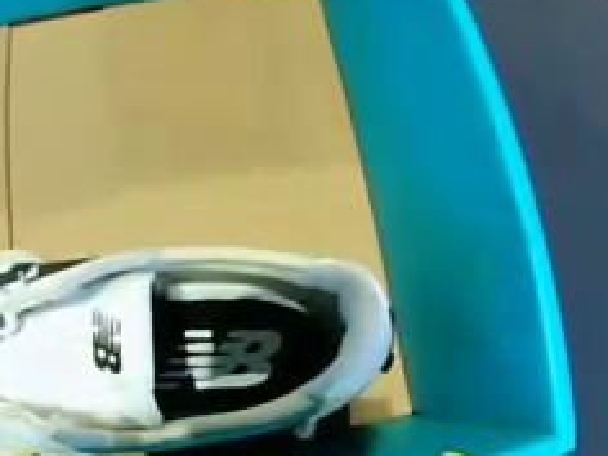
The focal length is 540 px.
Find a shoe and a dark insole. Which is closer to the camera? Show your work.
Shoe: at (150, 351), depth ≈ 17.7 cm
Dark insole: at (225, 354), depth ≈ 24.4 cm
Depths: 17.7 < 24.4
Answer: shoe
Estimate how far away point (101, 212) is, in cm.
29.7
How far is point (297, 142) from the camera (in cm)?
31.4
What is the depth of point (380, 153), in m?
0.290
